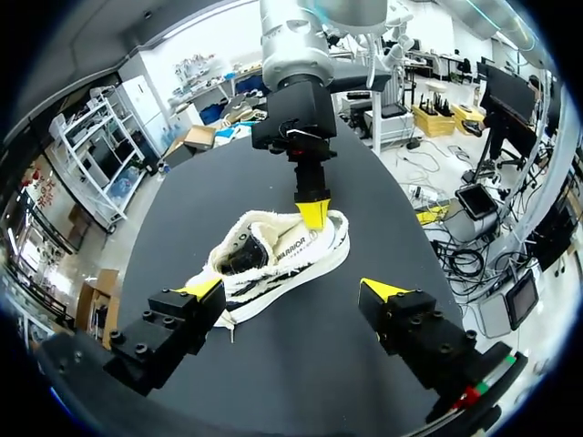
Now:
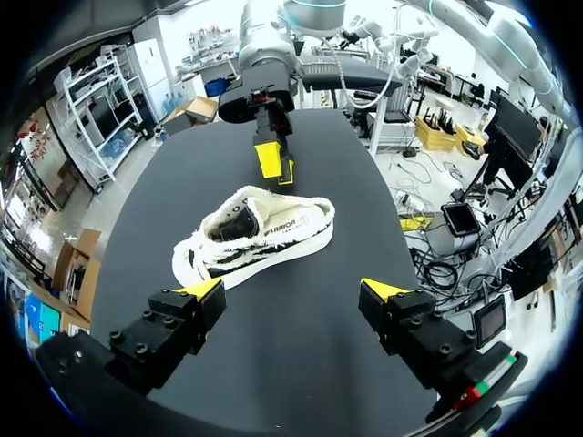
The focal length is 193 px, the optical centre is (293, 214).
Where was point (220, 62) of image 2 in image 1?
[211, 88]
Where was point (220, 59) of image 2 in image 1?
[210, 85]
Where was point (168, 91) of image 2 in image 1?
[165, 125]
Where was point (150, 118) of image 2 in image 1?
[152, 154]
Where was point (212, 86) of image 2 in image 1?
[207, 114]
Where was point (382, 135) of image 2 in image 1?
[382, 132]
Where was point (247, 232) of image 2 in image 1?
[256, 261]
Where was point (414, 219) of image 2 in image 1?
[430, 211]
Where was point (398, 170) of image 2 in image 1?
[405, 164]
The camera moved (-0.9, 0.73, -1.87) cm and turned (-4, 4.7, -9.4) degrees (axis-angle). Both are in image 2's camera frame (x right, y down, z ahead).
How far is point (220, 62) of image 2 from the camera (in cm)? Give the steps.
Match in image 1: (211, 88)
Lens distortion: too large to triangulate
Depth ≈ 297.3 cm
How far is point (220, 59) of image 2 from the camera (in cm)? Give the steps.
Match in image 1: (210, 85)
Lens distortion: too large to triangulate
Depth ≈ 293.9 cm
